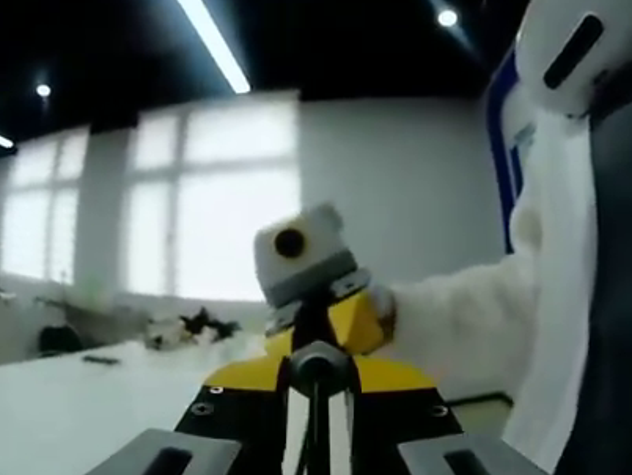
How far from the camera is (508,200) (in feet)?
7.233

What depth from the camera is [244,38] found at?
234.8 cm

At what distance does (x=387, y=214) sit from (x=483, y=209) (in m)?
0.803

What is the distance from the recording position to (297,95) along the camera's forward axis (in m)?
2.708

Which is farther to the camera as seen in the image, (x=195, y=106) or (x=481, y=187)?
(x=195, y=106)

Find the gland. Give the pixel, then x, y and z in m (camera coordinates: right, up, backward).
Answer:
(319, 367), at (0.001, -0.048, -0.116)

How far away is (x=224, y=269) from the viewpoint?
8.427 feet

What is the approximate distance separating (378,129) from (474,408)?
237.9cm

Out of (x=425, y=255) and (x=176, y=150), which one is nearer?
(x=425, y=255)

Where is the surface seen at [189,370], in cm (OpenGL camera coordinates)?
(-50.7, -54.7, -120.5)

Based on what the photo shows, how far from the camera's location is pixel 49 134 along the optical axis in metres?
2.933

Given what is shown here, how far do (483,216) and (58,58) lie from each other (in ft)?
13.630

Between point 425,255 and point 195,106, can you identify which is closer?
point 425,255

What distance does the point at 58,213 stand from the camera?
9.116 ft

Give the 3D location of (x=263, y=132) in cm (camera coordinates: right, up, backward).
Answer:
(-44.8, 87.9, -268.9)

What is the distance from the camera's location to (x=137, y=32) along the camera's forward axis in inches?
83.12

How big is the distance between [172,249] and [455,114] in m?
2.683

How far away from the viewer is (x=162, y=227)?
8.715ft
